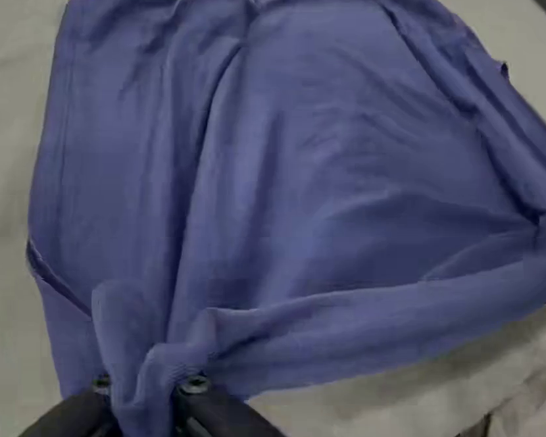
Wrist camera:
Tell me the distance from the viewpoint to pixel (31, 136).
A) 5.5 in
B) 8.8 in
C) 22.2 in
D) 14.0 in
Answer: B
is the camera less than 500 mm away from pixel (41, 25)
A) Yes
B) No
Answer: A
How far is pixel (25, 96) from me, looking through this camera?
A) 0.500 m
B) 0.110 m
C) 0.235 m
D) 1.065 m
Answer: C
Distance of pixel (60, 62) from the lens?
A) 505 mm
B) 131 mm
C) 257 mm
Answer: C
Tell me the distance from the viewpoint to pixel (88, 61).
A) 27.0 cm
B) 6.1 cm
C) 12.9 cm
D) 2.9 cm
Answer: A
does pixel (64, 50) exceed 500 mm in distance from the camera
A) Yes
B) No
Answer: B
